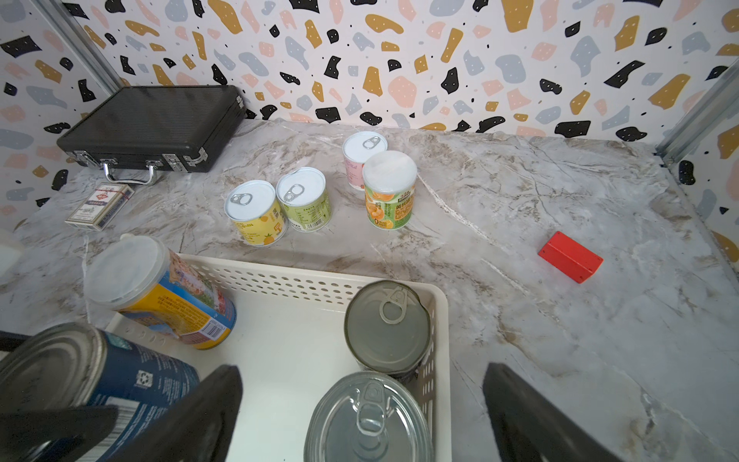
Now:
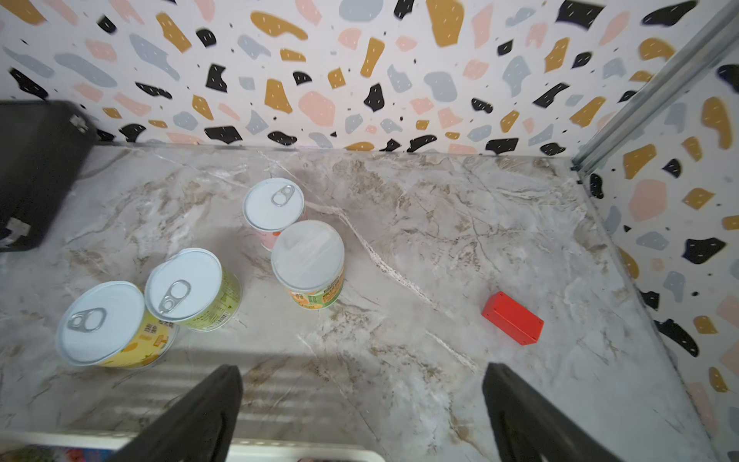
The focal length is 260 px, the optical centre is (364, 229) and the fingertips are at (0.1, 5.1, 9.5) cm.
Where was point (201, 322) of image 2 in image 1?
[307, 216]
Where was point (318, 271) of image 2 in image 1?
[395, 181]
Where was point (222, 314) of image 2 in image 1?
[319, 218]
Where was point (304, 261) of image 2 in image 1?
[385, 173]
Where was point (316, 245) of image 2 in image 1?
[396, 165]
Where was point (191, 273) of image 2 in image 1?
[305, 182]
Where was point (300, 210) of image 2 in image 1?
[383, 151]
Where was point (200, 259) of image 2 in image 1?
[311, 174]
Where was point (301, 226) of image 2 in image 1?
[385, 153]
